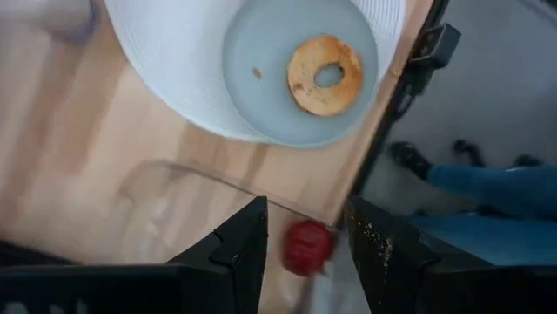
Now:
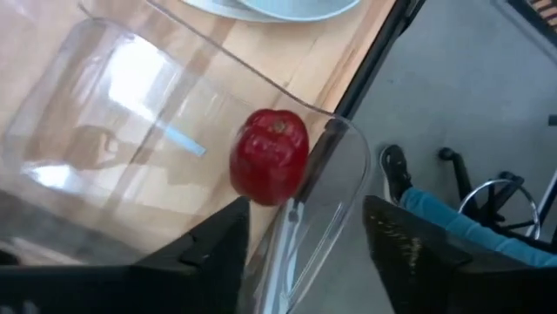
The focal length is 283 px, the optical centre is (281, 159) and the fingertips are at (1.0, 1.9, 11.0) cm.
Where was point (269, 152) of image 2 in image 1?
[307, 253]
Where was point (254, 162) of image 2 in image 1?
[298, 262]
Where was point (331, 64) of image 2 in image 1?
[336, 170]
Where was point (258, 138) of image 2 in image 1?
[298, 246]
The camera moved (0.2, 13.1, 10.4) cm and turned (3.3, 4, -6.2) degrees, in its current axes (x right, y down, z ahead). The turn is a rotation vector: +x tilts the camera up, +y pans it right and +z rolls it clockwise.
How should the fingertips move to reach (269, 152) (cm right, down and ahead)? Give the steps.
In image 1: (307, 253)
Lens distortion: small
Without the rotation = (307, 253) rotated by (-3.3, -4, 6.2) degrees = (276, 272)
Shift in y = 272 − 152 = 120 px
Pixels from centre = 272 − 159 = 113 px
Depth = (focal length × move down − pixels from centre × move ahead) ÷ shift = (283 × 13.1 − 113 × 10.4) ÷ 120 = (3707.3 − 1175.2) ÷ 120 = 2532.1 ÷ 120 = 21.1 cm
Right of the camera = (x − centre x) × depth ÷ focal length = (269 − 281) × 21.1 ÷ 283 = -0.9 cm
Down from the camera = (y − centre y) × depth ÷ focal length = (152 − 159) × 21.1 ÷ 283 = -0.5 cm
From the fingertips = (right, down, depth) − fingertips = (-0.9, -0.5, 21.1) − (1.0, 1.9, 11.0) = (-1.9, -2.4, 10.1) cm
Between the fingers? no
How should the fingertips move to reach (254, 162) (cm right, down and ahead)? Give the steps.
In image 1: (298, 262)
Lens distortion: small
Without the rotation = (298, 262) rotated by (-3.3, -4, 6.2) degrees = (266, 281)
Shift in y = 281 − 162 = 119 px
Pixels from centre = 281 − 159 = 122 px
Depth = (focal length × move down − pixels from centre × move ahead) ÷ shift = (283 × 13.1 − 122 × 10.4) ÷ 119 = (3707.3 − 1268.8) ÷ 119 = 2438.5 ÷ 119 = 20.5 cm
Right of the camera = (x − centre x) × depth ÷ focal length = (254 − 281) × 20.5 ÷ 283 = -2.0 cm
Down from the camera = (y − centre y) × depth ÷ focal length = (162 − 159) × 20.5 ÷ 283 = 0.2 cm
From the fingertips = (right, down, depth) − fingertips = (-2.0, 0.2, 20.5) − (1.0, 1.9, 11.0) = (-3.0, -1.7, 9.5) cm
Between the fingers? no
